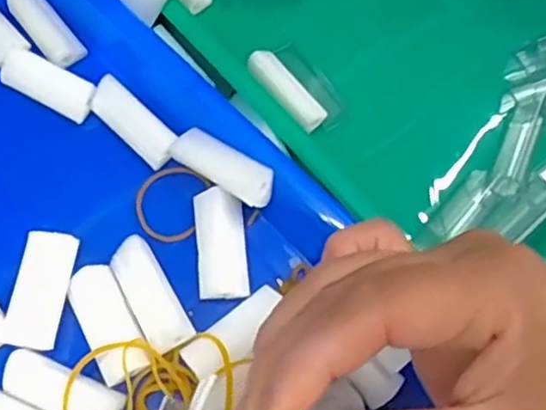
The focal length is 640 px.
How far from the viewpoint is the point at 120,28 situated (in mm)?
285

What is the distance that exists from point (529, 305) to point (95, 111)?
7.99 inches

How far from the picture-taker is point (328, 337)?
6.26 inches

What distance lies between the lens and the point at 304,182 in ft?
0.87

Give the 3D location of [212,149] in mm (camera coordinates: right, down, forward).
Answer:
(-26, -24, 267)

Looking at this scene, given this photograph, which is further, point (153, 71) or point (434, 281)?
point (153, 71)

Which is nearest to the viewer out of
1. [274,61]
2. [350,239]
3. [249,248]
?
[350,239]

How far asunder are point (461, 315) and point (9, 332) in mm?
171

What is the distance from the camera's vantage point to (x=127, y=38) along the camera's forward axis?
0.28 meters

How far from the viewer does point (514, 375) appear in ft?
0.54

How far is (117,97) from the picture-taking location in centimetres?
28.3

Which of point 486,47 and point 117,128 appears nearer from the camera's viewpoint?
point 117,128

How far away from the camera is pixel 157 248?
27.1cm

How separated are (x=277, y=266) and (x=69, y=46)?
0.14 m

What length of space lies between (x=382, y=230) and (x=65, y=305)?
5.04 inches

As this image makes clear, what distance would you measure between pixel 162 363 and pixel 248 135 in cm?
10.0

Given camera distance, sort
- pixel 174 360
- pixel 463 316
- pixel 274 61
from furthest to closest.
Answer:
pixel 274 61 > pixel 174 360 > pixel 463 316

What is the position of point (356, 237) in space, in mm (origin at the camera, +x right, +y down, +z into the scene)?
(29, 11, 226)

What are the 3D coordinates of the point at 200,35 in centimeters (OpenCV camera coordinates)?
(-3.5, -8.2, 30.2)

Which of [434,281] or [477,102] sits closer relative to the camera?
[434,281]

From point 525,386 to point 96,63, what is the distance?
23.1 centimetres

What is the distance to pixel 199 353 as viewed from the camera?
0.814ft

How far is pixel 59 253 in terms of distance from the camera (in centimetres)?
25.4
